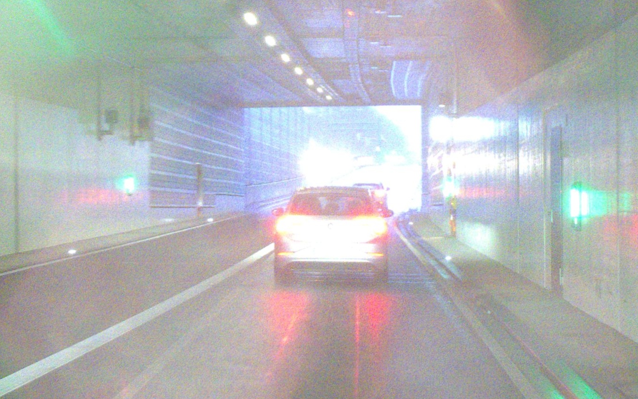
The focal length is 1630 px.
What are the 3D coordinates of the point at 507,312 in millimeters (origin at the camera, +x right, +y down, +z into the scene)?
(2222, 1327, 19230)

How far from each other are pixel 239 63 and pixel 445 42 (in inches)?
352

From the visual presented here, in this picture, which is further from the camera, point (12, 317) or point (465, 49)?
point (465, 49)

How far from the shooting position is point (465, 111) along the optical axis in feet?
141

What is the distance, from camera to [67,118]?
34608 mm

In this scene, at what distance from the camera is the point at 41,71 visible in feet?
105

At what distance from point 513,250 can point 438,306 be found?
8780 millimetres

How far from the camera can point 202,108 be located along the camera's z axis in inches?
2254

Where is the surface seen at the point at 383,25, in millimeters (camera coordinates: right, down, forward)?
(1468, -3912, 36955)

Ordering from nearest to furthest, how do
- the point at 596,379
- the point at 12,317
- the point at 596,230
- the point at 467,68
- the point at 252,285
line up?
the point at 596,379 → the point at 12,317 → the point at 596,230 → the point at 252,285 → the point at 467,68

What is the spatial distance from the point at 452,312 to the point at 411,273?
365 cm

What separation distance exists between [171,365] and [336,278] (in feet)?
31.0

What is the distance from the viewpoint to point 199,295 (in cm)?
2136

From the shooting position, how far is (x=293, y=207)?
23.2 m

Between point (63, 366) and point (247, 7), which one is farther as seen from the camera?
point (247, 7)

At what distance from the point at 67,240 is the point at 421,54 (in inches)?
580

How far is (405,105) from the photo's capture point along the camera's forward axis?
73.2 m

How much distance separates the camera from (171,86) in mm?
50013

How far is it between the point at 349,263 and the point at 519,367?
29.9 ft

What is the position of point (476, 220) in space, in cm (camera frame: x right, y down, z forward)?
(383, 51, 3978)

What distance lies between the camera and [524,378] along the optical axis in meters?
13.1

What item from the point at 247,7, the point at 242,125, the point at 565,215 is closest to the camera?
the point at 565,215

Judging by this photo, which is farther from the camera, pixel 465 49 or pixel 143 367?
pixel 465 49
